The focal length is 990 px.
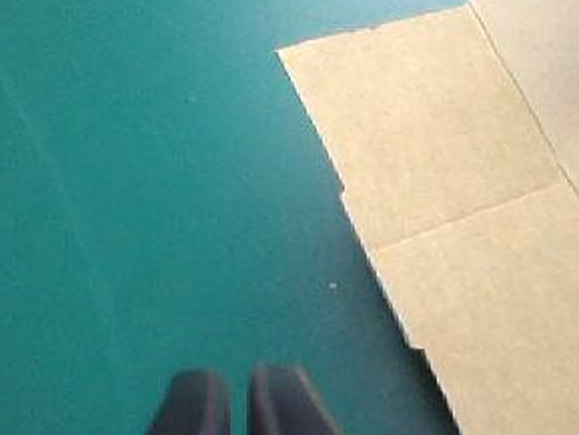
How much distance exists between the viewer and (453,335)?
402 mm

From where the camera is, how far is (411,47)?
453 mm

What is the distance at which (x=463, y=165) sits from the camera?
0.424 meters

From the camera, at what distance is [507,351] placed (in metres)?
0.399

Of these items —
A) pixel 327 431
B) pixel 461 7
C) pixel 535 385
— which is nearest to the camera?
pixel 327 431

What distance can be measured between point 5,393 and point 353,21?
0.781ft

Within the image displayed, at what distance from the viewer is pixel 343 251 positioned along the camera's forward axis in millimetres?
432

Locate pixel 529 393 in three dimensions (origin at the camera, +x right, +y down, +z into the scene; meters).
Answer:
(0.092, 0.068, 0.392)

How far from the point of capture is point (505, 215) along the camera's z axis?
1.366 feet

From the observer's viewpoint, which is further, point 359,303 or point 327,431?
point 359,303

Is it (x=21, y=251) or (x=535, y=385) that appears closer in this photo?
(x=535, y=385)

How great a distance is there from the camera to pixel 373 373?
0.409 metres

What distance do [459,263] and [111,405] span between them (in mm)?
161

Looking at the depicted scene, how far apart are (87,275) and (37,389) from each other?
0.056 m

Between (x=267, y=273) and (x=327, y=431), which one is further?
(x=267, y=273)

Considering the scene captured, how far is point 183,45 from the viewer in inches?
19.41

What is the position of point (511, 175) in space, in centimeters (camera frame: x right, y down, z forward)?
(9.3, -1.8, 42.2)

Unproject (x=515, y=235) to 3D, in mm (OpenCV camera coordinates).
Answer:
(92, 7, 414)

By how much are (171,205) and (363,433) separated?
0.454 feet

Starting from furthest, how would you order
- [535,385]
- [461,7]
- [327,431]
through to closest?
[461,7], [535,385], [327,431]

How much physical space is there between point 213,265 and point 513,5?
181 mm

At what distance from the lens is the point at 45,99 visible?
1.646 ft

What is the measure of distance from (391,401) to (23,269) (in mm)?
186
